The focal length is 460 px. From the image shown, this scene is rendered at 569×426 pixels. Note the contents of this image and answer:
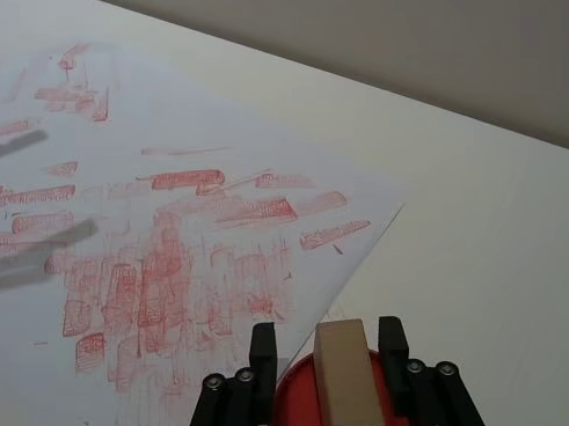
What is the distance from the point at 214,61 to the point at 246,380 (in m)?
0.272

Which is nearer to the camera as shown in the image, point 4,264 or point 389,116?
point 4,264

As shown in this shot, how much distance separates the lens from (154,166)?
0.287 metres

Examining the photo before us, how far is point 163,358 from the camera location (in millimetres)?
211

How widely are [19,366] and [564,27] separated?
334 mm

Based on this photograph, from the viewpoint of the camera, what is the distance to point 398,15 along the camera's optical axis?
0.978 ft

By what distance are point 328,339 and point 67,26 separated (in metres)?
0.345

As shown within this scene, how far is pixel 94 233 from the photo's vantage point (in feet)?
0.839

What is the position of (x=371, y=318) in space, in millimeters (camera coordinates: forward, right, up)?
(226, 44, -53)

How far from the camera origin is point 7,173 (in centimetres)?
28.3

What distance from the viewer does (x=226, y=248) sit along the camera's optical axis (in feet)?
0.819

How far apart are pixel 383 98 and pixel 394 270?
5.54 inches

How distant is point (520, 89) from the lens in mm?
291

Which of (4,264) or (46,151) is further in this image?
(46,151)

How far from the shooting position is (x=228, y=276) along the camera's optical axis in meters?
0.239

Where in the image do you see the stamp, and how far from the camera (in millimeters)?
[348,374], 171 millimeters

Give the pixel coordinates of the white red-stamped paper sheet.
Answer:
[179,233]

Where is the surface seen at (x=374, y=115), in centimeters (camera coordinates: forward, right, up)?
(31.6, 6.3, 6.8)

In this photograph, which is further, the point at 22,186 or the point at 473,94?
the point at 473,94
